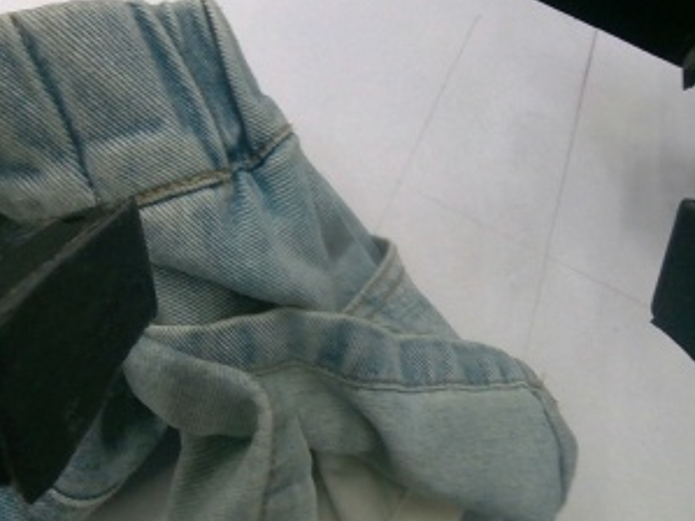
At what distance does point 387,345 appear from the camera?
143mm

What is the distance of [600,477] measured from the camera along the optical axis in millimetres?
220

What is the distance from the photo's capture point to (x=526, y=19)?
38.3 cm

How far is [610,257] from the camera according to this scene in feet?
0.938

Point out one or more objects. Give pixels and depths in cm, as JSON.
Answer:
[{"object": "denim", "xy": [345, 333], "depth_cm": 13.6}]

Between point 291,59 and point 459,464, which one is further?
point 291,59

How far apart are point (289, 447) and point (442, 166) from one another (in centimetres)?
20.2

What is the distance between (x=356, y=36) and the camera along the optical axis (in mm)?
330

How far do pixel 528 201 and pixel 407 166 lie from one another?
76mm

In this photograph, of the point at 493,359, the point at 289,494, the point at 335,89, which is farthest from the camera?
the point at 335,89

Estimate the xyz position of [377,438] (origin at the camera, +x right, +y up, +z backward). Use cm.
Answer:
(0.9, -5.1, -14.5)

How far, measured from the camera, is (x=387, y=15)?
0.348 m

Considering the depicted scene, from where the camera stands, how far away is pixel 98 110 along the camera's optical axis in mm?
115

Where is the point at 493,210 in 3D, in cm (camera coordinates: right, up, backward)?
(8.3, 2.8, -28.3)

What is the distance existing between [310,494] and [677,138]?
0.365m

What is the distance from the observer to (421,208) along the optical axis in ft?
0.893

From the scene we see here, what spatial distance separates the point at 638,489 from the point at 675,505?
0.064ft

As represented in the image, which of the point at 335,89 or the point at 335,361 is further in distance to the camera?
the point at 335,89
